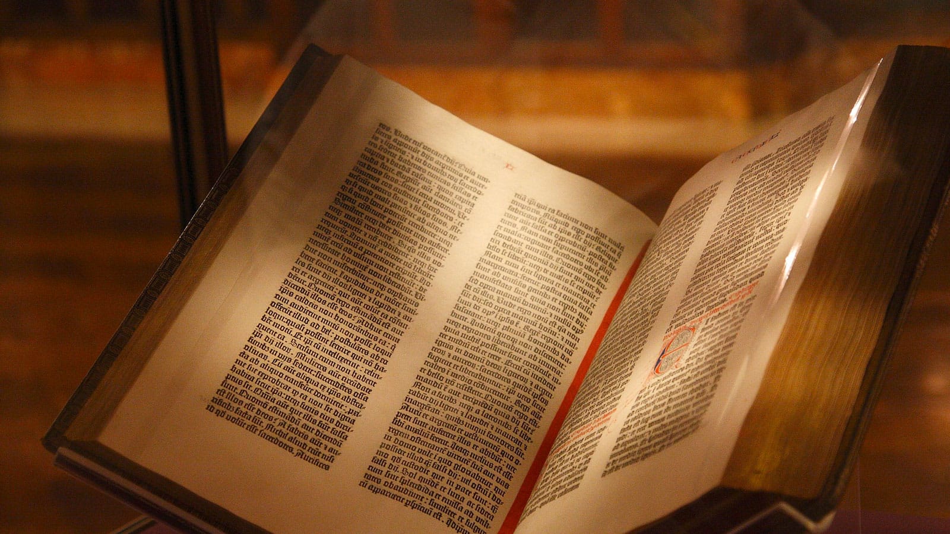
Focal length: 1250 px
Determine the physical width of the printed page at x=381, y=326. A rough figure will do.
32 centimetres

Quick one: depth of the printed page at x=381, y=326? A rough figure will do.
95 centimetres

